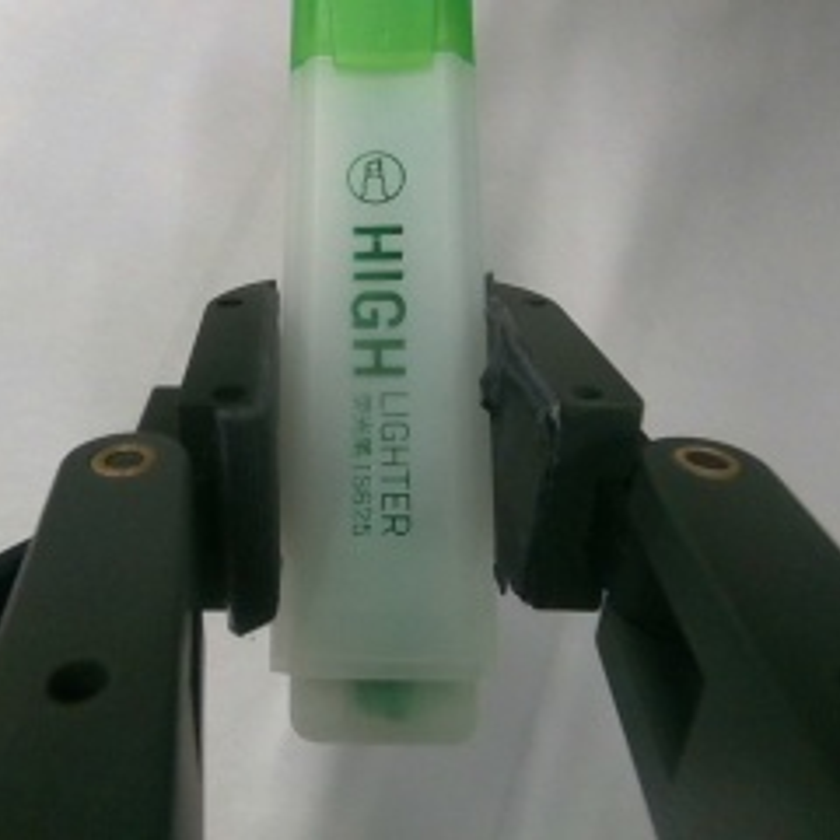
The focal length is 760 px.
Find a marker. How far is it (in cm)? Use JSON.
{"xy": [379, 649], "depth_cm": 7.8}
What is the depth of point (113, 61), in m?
0.20
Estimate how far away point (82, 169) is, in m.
0.19
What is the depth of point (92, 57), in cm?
19.9
